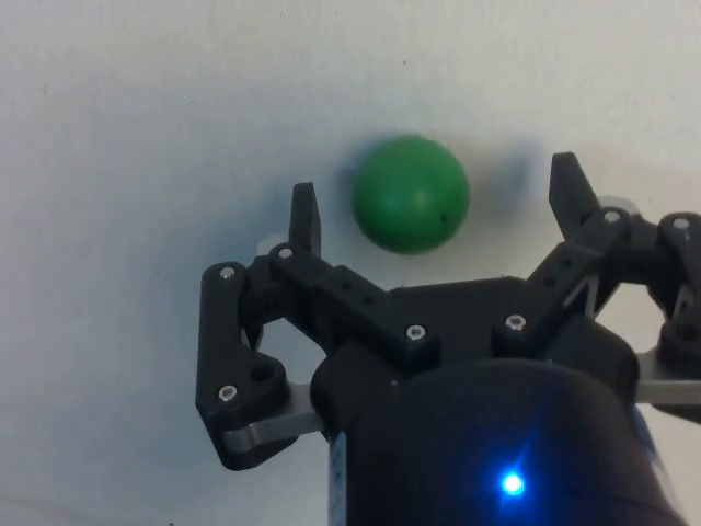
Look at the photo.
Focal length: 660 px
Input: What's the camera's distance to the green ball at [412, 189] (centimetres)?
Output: 23.3 cm
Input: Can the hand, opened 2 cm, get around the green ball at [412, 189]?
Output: no
